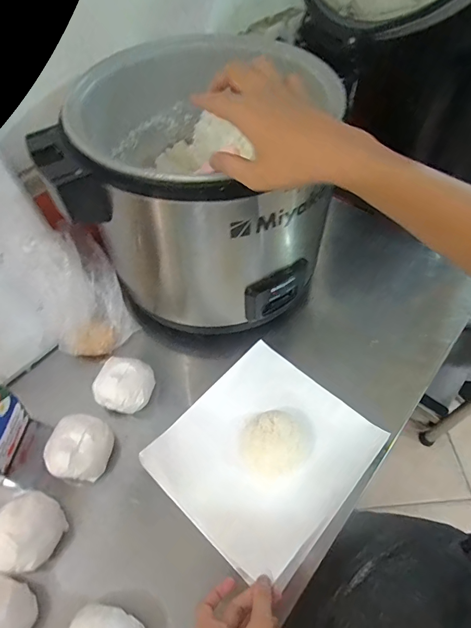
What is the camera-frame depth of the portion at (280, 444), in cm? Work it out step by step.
Edge pixels: (239, 444), (312, 444)
Real size parallel to the image plane ≈ 10.4 cm
Size in pixels = 312 - 239 = 73 px
Focal length ≈ 380 px
Distance from the camera = focal length * real size / size in pixels = 380 * 10.4 / 73 = 54.1 cm
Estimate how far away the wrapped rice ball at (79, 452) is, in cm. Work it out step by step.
Edge pixels: (44, 448), (113, 448)
Real size parallel to the image plane ≈ 9.9 cm
Size in pixels = 113 - 44 = 69 px
Distance from the camera = focal length * real size / size in pixels = 380 * 9.9 / 69 = 54.5 cm
